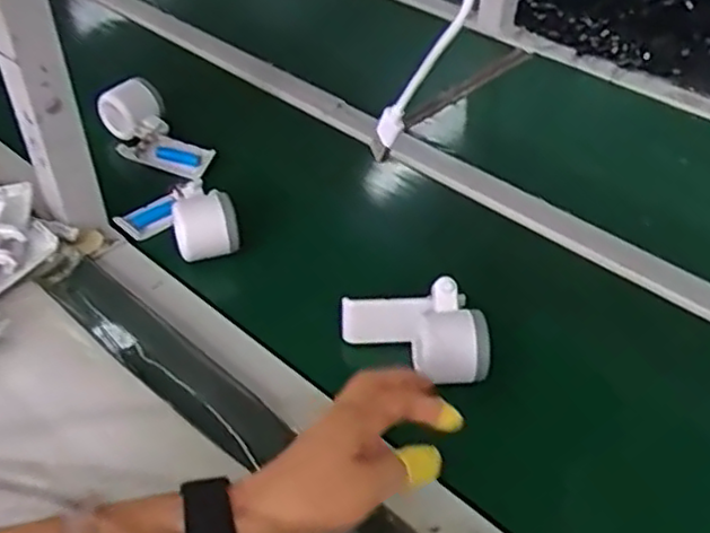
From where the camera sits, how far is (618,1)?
1112mm

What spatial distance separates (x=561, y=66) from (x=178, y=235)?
589 millimetres

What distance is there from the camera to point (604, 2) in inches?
44.20

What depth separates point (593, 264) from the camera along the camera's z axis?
750 mm

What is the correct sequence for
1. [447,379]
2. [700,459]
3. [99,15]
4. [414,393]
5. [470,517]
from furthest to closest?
[99,15]
[700,459]
[447,379]
[470,517]
[414,393]

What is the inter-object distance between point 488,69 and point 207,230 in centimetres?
50.4

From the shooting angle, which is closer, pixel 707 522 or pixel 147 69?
pixel 707 522

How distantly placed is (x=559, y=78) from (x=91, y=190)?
2.031 ft

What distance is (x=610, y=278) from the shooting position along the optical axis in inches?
29.26

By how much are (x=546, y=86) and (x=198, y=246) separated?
1.753ft

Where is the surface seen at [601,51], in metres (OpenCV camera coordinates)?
(0.342, -0.299, 1.021)

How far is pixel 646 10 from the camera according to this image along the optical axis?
108.8cm

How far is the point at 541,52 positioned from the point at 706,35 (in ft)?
0.796

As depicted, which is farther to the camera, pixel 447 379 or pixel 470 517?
pixel 447 379

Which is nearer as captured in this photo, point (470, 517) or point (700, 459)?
point (470, 517)

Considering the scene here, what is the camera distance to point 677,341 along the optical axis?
71.3 cm

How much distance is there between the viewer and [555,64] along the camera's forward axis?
1005 millimetres

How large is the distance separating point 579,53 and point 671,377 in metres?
0.509

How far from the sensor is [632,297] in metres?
0.734

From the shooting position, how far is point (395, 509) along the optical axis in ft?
1.683

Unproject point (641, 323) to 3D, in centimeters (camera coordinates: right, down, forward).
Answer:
(28.3, 5.6, 72.7)

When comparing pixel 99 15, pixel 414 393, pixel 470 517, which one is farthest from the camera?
pixel 99 15

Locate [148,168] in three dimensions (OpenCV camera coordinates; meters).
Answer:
(-0.230, -0.109, 0.821)
